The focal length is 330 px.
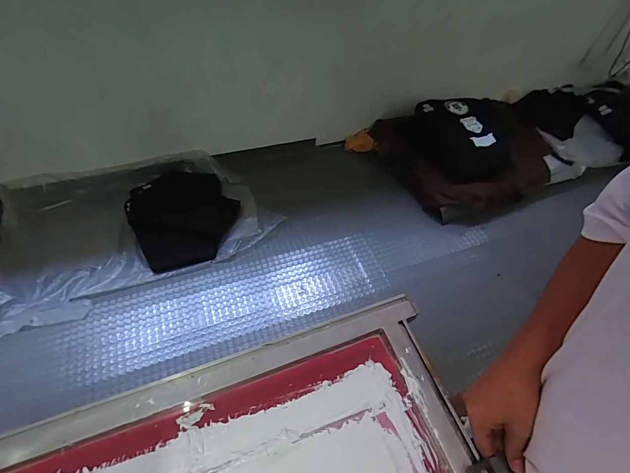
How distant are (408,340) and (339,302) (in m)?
0.973

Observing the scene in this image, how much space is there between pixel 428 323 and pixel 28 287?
5.384 feet

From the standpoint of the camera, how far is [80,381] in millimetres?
1173

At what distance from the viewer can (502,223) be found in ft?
5.824

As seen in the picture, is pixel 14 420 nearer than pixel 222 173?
Yes

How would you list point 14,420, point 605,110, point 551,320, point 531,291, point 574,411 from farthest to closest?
point 605,110, point 531,291, point 14,420, point 551,320, point 574,411

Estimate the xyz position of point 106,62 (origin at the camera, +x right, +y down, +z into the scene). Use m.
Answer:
(-0.743, -0.619, 1.173)

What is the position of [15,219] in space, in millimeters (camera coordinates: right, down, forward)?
(-1353, -79, 1484)

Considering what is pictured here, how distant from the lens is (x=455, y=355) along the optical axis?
1350 millimetres

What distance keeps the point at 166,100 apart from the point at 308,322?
43.77 inches

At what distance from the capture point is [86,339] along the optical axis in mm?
1232

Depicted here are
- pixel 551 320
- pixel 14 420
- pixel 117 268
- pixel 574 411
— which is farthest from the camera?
pixel 117 268

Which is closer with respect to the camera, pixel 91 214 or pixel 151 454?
pixel 151 454

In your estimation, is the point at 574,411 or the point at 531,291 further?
the point at 531,291

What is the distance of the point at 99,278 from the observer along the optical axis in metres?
1.350

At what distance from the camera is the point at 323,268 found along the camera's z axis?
157.1cm

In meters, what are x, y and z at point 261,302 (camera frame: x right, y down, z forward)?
(-0.232, 0.290, 1.434)

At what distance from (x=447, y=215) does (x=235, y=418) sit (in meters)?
1.610

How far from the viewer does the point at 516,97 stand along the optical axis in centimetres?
232.4

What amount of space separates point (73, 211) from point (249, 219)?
2.773 feet

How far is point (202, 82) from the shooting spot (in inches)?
50.75

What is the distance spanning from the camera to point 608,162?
197.7 cm

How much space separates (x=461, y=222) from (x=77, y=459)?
5.907 feet
